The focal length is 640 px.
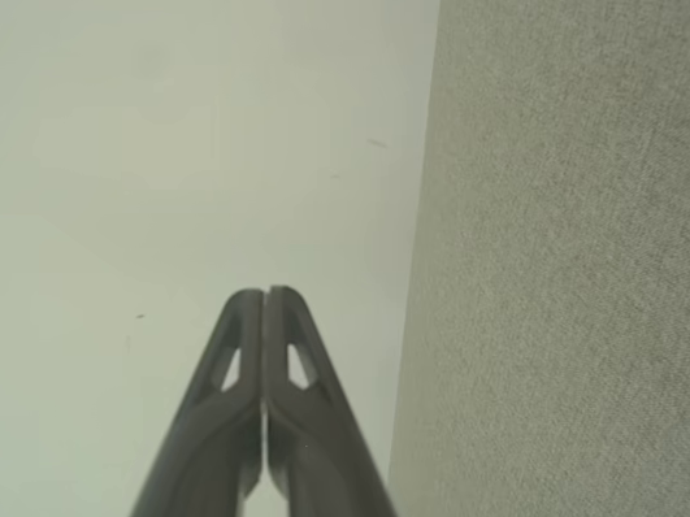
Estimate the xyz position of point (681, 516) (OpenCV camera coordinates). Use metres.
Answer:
(0.098, 0.075, 0.188)

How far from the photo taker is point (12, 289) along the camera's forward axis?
0.55 m

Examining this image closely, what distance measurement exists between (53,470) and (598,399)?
0.57 m

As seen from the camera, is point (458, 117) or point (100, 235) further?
point (100, 235)

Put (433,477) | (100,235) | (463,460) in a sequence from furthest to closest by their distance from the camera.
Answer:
(100,235) → (433,477) → (463,460)

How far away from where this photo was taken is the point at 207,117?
55.2 centimetres

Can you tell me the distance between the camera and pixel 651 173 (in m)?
0.20

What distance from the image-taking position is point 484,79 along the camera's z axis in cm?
32.8

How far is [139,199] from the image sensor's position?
55.3 cm

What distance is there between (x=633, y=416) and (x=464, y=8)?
0.24 m

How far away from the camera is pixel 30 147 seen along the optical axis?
0.52 metres

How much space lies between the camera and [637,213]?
8.11 inches

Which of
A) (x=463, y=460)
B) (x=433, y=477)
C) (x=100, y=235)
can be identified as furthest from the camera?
(x=100, y=235)

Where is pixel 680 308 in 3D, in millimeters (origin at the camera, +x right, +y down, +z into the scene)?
(96, 14, 189)

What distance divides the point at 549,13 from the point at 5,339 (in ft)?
1.74

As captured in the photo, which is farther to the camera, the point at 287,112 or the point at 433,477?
the point at 287,112

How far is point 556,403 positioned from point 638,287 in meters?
0.07

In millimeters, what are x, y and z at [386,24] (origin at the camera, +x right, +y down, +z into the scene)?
(34, -199, 552)

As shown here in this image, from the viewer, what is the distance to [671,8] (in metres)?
0.19

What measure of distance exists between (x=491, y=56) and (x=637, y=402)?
0.18 meters

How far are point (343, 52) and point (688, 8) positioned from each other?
39.8 centimetres

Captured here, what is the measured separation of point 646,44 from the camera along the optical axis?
20.1 centimetres
